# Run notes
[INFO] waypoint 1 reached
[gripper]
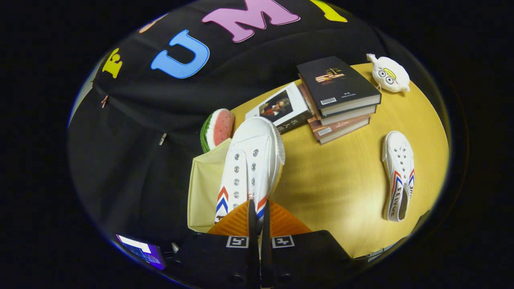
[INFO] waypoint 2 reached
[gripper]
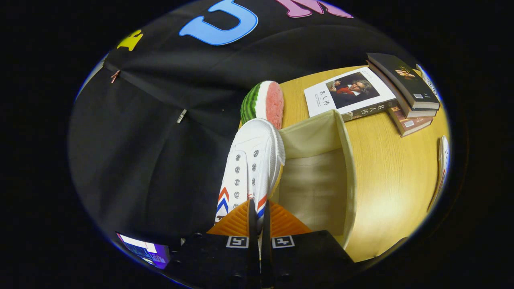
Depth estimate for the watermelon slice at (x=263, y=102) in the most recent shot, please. Approximately 417 mm.
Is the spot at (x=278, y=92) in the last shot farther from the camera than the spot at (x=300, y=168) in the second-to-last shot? Yes.
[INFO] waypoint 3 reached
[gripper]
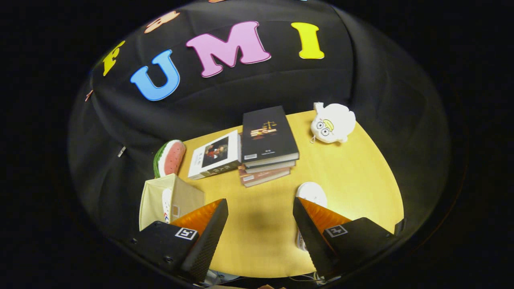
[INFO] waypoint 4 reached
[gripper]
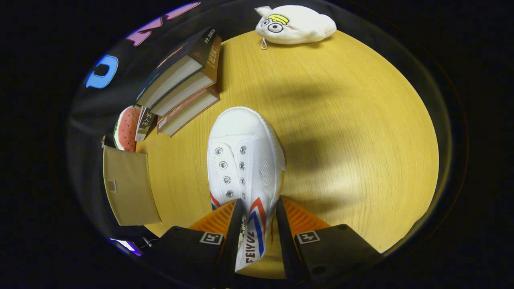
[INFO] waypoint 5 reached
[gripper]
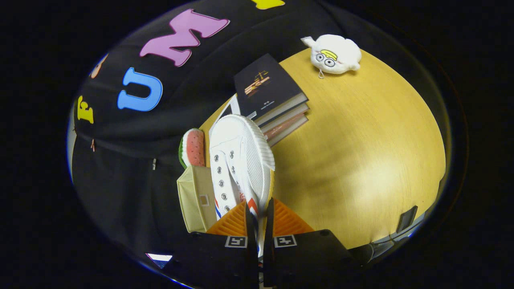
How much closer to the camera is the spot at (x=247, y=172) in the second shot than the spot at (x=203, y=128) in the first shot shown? 429 mm.
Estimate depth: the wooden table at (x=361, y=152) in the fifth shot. Approximately 235 mm.
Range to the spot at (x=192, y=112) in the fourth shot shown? Approximately 231 mm.
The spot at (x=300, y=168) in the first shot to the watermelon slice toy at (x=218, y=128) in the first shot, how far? Approximately 405 mm.
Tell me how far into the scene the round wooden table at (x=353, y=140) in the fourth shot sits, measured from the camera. Approximately 121 mm.
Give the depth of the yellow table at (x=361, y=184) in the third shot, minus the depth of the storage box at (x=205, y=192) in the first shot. -92 mm.
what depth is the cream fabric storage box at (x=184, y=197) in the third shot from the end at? Approximately 347 mm.
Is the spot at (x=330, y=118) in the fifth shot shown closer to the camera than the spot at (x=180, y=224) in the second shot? Yes.
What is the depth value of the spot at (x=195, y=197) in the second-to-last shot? Approximately 206 mm.
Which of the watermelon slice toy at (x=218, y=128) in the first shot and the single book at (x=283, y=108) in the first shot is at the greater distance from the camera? The watermelon slice toy.
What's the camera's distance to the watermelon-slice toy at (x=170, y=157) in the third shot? Approximately 564 mm.
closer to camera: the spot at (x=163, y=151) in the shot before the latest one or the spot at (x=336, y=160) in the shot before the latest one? The spot at (x=336, y=160) in the shot before the latest one.
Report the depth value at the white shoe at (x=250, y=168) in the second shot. Approximately 159 mm.
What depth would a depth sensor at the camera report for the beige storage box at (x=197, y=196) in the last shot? Approximately 324 mm.
